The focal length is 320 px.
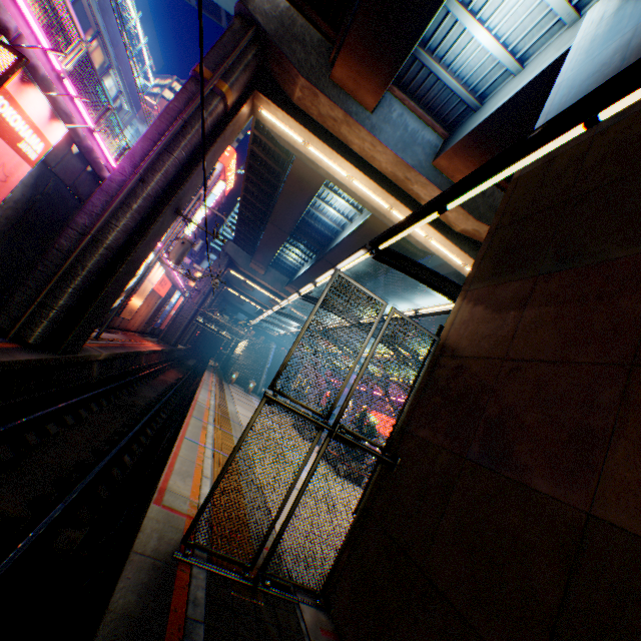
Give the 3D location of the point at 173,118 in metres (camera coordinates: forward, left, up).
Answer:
(11.38, 5.21, 7.17)

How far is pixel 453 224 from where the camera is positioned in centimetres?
1541

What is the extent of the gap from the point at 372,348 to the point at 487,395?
1.95m

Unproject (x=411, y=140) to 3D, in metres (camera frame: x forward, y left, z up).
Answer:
(13.66, -3.86, 7.66)

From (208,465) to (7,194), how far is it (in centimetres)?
831

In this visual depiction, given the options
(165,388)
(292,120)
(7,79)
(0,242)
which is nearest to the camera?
(7,79)

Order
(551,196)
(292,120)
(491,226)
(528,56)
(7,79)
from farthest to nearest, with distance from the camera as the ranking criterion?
(292,120) > (528,56) > (491,226) > (551,196) > (7,79)

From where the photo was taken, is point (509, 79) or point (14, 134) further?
point (509, 79)

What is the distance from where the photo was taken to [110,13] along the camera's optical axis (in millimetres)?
21844

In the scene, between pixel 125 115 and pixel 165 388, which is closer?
pixel 165 388

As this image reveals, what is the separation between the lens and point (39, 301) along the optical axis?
9.49 m

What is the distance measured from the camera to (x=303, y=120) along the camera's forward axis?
13.8 m

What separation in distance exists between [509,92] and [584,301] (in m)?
10.0

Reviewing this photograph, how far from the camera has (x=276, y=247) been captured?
32125 mm

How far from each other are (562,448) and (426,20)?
12.0m

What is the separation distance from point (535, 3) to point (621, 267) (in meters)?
10.3

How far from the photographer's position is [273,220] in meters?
26.9

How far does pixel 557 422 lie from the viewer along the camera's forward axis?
140 inches

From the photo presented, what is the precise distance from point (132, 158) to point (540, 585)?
1400 cm

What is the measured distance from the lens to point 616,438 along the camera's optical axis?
3027 millimetres

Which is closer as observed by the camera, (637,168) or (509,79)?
(637,168)

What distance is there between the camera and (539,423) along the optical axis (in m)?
3.73

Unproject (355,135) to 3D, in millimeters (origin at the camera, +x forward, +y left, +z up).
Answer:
(13555, -1461, 7815)
